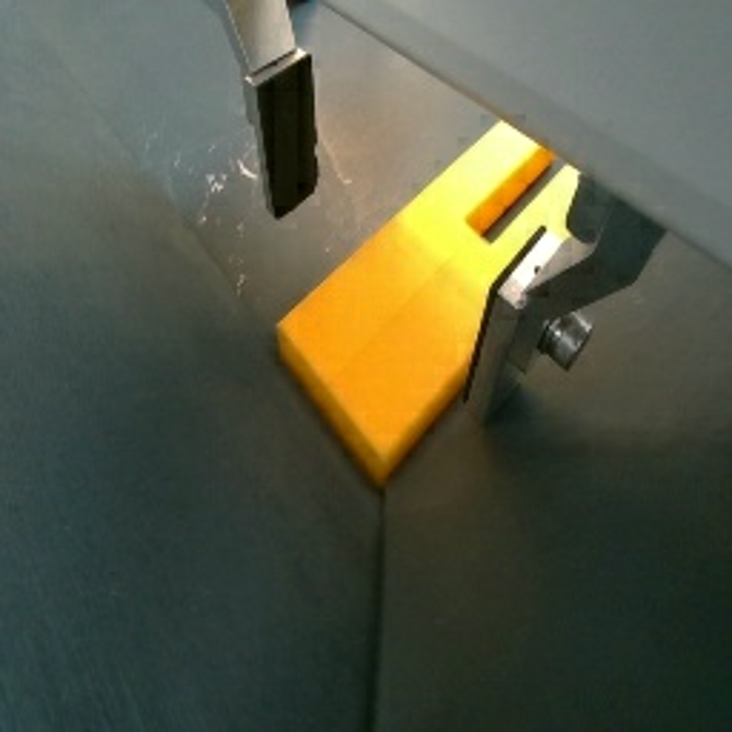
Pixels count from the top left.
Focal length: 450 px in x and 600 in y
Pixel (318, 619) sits 4 inches from the camera.
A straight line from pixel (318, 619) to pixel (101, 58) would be 11 inches long.
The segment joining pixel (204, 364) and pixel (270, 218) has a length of 4 inches.
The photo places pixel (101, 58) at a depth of 10 inches.
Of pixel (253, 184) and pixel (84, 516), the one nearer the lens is pixel (84, 516).
